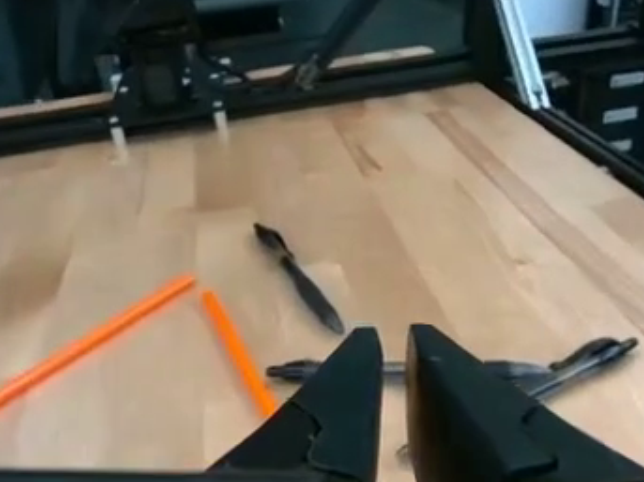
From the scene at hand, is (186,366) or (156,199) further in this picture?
(156,199)

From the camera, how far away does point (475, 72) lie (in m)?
0.695

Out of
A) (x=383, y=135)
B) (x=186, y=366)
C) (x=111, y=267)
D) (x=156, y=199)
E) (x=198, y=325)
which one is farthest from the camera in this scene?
(x=383, y=135)

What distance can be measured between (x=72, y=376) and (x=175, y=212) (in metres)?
0.184

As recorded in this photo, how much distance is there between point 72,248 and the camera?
18.04 inches

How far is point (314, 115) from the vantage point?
0.652 metres

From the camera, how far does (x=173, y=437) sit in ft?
0.960

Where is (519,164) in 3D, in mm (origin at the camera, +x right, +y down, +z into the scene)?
(167, -65, 510)

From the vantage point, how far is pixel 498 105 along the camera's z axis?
2.075ft

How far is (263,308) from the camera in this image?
37.3 centimetres

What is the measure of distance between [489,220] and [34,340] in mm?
310

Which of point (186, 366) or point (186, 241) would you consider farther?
point (186, 241)

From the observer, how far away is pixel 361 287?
38.1 cm

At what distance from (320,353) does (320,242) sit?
4.57 inches

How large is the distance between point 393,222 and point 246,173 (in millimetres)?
161

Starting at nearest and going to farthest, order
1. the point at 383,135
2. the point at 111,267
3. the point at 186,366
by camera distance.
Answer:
1. the point at 186,366
2. the point at 111,267
3. the point at 383,135

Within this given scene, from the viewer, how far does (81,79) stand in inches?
11.59

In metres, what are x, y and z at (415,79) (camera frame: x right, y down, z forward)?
(0.106, -0.183, 0.687)

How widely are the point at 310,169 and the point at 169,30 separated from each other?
0.221 m

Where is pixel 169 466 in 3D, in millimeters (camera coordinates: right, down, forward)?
(-70, 103, 279)

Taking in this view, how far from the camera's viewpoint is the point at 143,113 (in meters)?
0.642

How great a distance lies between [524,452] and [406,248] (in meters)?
0.356

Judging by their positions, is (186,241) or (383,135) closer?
(186,241)
